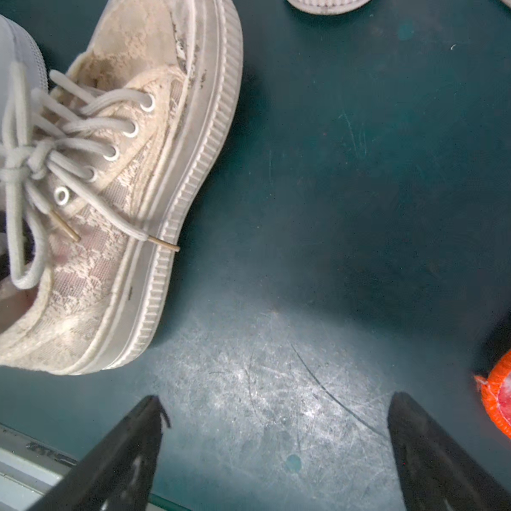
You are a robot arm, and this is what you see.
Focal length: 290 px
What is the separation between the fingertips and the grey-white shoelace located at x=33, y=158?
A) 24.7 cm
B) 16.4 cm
B)

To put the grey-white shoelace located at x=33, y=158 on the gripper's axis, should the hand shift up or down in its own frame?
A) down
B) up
B)

